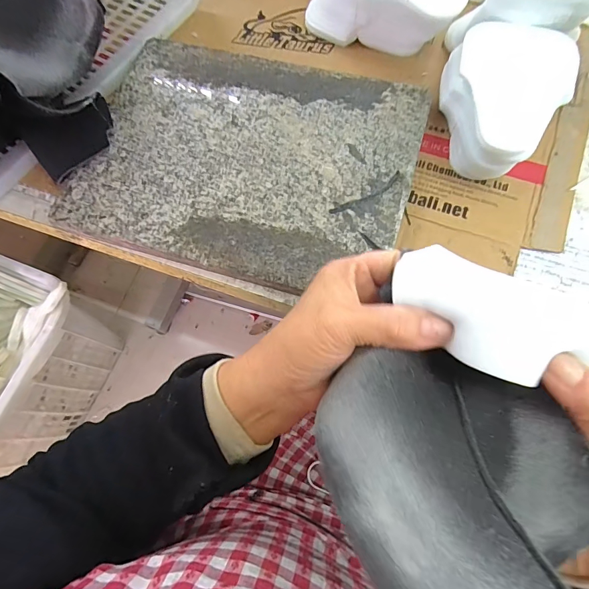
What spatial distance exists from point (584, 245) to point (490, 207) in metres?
0.107

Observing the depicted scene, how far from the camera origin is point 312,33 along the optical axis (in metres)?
0.552

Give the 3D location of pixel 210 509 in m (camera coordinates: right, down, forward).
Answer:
(-0.073, 0.187, 0.332)

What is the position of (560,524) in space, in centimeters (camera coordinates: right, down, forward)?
(13.6, 11.7, 19.4)

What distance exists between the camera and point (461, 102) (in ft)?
1.392

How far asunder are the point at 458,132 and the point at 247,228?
0.269m

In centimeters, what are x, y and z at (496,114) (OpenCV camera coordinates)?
(20.7, -18.5, 39.2)

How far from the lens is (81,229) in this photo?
0.445 metres

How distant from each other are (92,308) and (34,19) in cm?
100.3

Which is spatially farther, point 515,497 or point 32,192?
point 32,192

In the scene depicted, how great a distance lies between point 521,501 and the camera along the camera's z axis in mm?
205

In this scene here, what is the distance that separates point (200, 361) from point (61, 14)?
404 mm

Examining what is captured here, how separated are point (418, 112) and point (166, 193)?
318 mm

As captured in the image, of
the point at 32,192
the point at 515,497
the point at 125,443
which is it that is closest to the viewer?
the point at 515,497

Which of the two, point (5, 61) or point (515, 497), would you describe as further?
point (5, 61)

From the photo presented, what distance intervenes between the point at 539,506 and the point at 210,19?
27.92 inches

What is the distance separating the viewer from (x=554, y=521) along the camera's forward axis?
19.6 cm

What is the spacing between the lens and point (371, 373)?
0.674 feet

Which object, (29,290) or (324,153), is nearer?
(324,153)

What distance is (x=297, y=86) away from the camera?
19.28 inches

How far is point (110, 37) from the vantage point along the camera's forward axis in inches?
22.08

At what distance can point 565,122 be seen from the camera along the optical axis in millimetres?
469

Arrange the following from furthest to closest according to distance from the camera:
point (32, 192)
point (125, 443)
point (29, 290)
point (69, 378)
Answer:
point (69, 378), point (29, 290), point (32, 192), point (125, 443)
